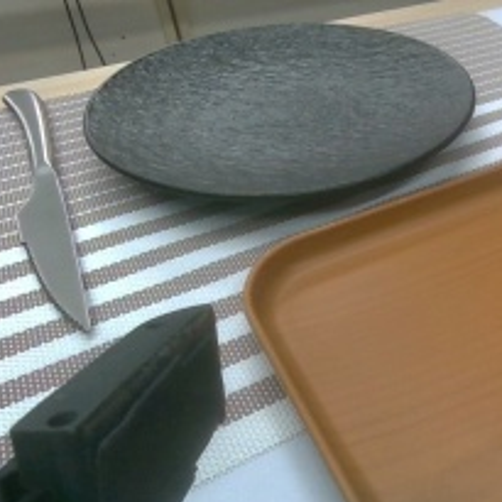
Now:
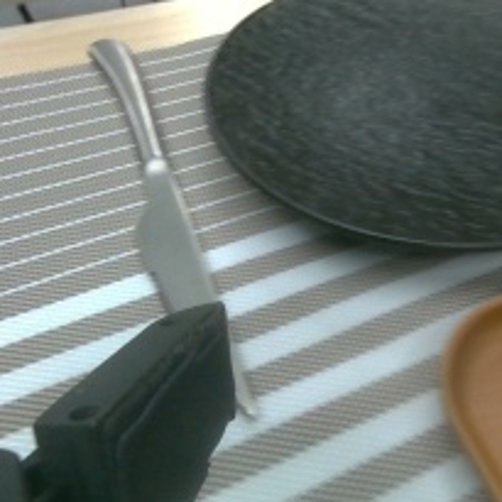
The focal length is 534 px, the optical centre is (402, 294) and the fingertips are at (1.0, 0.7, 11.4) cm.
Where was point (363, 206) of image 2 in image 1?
[213, 178]
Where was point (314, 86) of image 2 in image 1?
[181, 104]
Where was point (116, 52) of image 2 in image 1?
[27, 98]
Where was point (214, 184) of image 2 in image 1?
[95, 183]
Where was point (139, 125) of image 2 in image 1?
[35, 143]
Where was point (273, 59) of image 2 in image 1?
[147, 89]
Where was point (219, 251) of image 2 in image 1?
[88, 227]
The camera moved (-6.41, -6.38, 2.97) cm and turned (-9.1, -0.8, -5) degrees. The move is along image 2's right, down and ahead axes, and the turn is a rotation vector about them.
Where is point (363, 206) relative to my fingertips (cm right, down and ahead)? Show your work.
Same point in image 1: (213, 178)
Lens distortion: small
Corrected for the turn = (213, 178) rotated by (9.1, 0.8, 5) degrees = (227, 69)
Disparity in y = 69 - 206 = -137 px
Pixels from centre = 69 - 294 = -225 px
Depth = (focal length * move down - pixels from centre * move ahead) / disparity = (534 * (-6.38) - (-225) * 2.97) / (-137) = (-3406.92 - (-668.25)) / (-137) = -2738.67 / (-137) = 20.0 cm
Right of the camera = (x - centre x) * depth / focal length = (363 - 402) * 20.0 / 534 = -1.5 cm
Down from the camera = (y - centre y) * depth / focal length = (206 - 294) * 20.0 / 534 = -3.3 cm
Offset = (right, down, depth) - fingertips = (-1.5, -3.3, 20.0) - (1.0, 0.7, 11.4) = (-2.5, -4.0, 8.6) cm
Would the fingertips close on that exact spot? no
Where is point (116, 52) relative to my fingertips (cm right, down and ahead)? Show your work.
Same point in image 1: (27, 98)
Lens distortion: small
Corrected for the turn = (27, 98) rotated by (9.1, 0.8, 5) degrees = (32, -38)
Disparity in y = -38 - 52 = -90 px
Pixels from centre = -38 - 294 = -332 px
Depth = (focal length * move down - pixels from centre * move ahead) / disparity = (534 * (-6.38) - (-332) * 2.97) / (-90) = (-3406.92 - (-986.04)) / (-90) = -2420.88 / (-90) = 26.9 cm
Right of the camera ≈ -14.6 cm
Down from the camera ≈ -12.3 cm
Offset = (right, down, depth) - fingertips = (-14.6, -12.3, 26.9) - (1.0, 0.7, 11.4) = (-15.6, -13.0, 15.5) cm
Would the fingertips close on that exact spot? no
